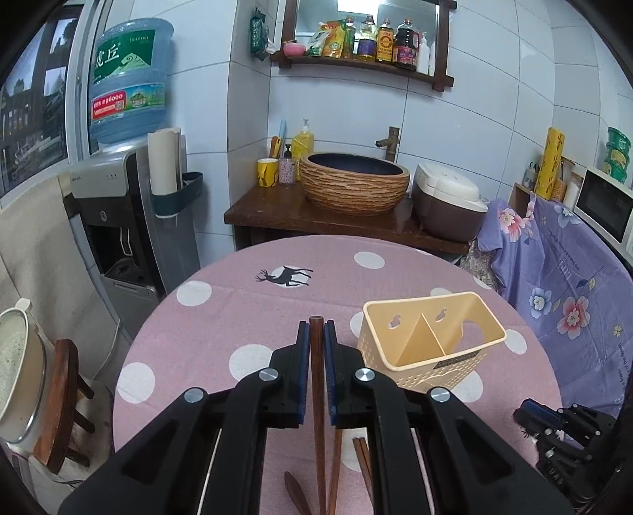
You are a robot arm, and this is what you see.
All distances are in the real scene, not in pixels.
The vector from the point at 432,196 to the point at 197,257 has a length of 86.0 centimetres.
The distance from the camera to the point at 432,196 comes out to 60.8 centimetres.
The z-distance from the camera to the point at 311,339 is 11.6 centimetres.
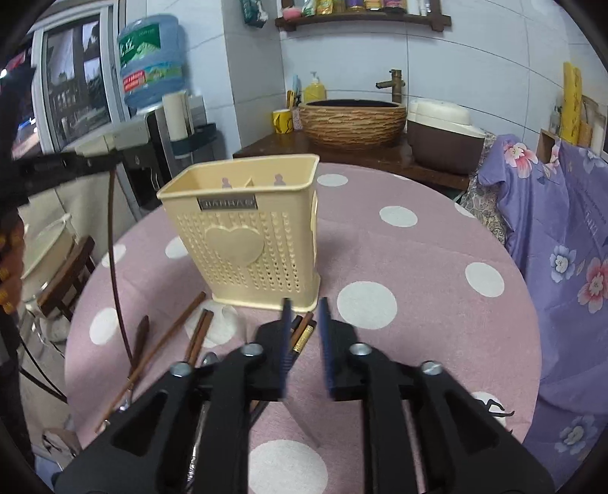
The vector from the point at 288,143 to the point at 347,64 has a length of 49.7 centimetres.
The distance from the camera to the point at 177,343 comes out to 22.6 centimetres.
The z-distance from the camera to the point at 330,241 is 34.7 centimetres.
